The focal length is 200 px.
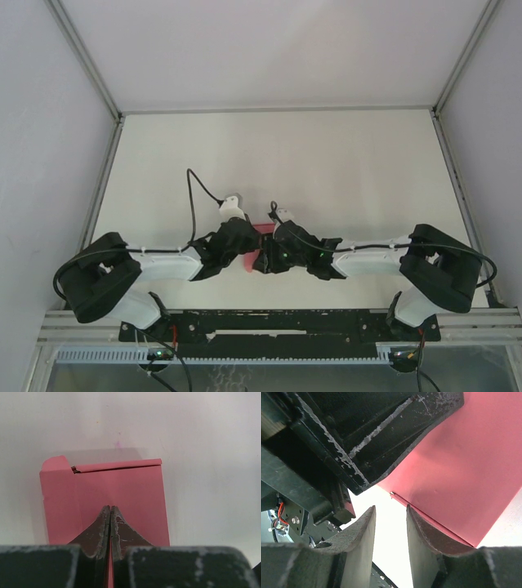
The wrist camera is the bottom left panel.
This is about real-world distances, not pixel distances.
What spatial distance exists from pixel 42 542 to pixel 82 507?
45 mm

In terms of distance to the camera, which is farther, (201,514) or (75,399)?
(201,514)

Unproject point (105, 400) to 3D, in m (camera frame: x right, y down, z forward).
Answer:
(-0.024, -0.082, 0.178)

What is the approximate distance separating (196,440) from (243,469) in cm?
10.0

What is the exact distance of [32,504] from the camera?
145 mm

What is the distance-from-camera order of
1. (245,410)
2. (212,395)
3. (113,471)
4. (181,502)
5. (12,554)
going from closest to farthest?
(12,554) → (113,471) → (181,502) → (212,395) → (245,410)

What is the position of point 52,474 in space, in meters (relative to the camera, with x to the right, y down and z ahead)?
(-0.053, -0.010, 0.130)

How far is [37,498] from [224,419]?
25.3 cm

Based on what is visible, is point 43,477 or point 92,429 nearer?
point 43,477

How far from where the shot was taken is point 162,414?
0.214 metres

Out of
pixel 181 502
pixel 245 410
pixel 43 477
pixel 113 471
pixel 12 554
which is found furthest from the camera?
pixel 245 410

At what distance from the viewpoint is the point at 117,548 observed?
0.074 metres

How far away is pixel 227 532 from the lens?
27.0 cm

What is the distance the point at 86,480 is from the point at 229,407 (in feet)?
0.786

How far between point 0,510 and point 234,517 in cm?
27.5

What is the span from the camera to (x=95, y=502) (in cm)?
14.7

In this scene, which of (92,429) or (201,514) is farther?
(201,514)

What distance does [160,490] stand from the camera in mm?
179

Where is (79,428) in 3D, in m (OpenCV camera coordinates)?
(-0.044, -0.052, 0.165)

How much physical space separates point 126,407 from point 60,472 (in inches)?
3.93

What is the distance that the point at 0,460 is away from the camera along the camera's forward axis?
0.133 m

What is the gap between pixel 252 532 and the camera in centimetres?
30.1

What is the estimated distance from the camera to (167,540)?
181mm
